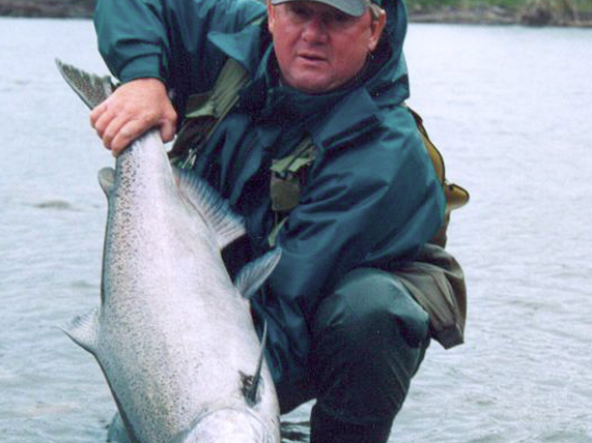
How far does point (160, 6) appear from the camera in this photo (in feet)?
12.9

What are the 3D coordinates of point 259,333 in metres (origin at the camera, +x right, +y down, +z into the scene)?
(-0.10, 0.32, 3.33)

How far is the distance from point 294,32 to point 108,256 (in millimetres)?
940

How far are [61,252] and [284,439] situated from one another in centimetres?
367

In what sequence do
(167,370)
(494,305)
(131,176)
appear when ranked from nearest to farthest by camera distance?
1. (167,370)
2. (131,176)
3. (494,305)

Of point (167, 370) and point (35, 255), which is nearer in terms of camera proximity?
point (167, 370)

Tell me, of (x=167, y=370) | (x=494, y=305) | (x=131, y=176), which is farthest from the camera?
(x=494, y=305)

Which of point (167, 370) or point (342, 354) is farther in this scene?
point (342, 354)

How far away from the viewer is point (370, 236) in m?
3.36

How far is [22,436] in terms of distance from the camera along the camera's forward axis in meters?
4.07

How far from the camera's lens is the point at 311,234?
334 centimetres

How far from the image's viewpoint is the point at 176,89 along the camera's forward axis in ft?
13.2

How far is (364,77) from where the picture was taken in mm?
3624

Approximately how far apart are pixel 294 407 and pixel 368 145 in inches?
37.8

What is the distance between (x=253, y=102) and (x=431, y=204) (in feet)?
2.23

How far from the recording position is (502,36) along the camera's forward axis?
58.7 meters

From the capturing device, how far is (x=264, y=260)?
10.4ft

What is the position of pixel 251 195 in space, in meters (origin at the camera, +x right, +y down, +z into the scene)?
(-0.14, -0.08, 3.70)

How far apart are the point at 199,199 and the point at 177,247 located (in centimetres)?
34

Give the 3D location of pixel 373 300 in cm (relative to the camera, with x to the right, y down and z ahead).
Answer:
(22, 22, 328)

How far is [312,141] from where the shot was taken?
355cm

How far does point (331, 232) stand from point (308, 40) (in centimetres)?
63

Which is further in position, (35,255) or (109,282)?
(35,255)
